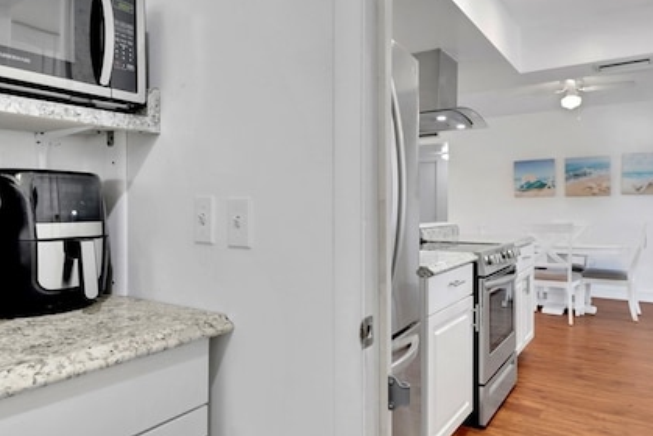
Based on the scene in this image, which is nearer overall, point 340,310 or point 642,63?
point 340,310

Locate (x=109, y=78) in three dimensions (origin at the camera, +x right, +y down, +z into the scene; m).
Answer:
(-0.51, -0.33, 1.18)

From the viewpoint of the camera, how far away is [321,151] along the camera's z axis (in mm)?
1016

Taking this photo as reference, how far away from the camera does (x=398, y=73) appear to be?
1.72 metres

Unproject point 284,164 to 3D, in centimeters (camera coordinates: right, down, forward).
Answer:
(-9, -11, 107)

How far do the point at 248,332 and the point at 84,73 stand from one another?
706mm

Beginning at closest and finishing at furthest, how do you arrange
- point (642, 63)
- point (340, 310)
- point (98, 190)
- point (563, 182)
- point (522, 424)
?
point (340, 310), point (98, 190), point (522, 424), point (642, 63), point (563, 182)

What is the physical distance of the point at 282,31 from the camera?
1.07m

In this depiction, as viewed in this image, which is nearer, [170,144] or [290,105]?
[290,105]

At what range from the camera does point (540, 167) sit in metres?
6.51

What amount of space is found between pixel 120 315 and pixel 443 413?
5.03 ft

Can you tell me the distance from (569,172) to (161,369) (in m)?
6.40

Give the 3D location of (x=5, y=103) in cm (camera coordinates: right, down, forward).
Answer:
(-65, -23, 101)

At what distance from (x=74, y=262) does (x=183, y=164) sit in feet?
1.14

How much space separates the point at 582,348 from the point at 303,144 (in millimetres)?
3819

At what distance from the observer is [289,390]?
1.05 metres

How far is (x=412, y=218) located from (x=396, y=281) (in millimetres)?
252

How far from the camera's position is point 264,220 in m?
1.10

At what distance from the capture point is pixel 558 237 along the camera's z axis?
17.6 feet

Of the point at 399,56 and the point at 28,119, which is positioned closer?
the point at 28,119

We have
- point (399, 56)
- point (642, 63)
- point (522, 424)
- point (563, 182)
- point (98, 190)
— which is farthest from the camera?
point (563, 182)

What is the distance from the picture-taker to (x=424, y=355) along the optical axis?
6.35ft

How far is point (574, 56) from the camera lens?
373 cm
